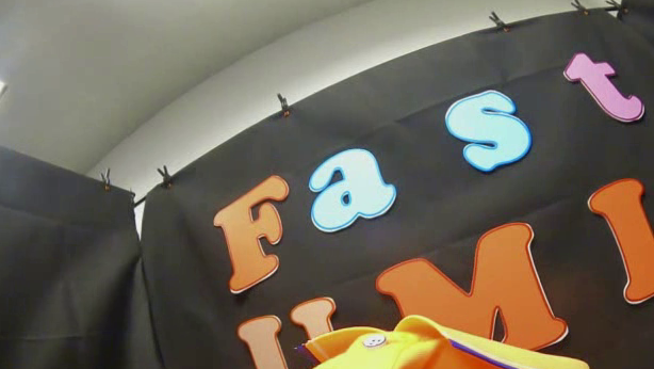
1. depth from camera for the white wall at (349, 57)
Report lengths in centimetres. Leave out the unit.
109.5
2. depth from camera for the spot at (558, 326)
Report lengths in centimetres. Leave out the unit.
36.6
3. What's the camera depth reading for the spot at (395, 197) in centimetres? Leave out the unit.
57.9
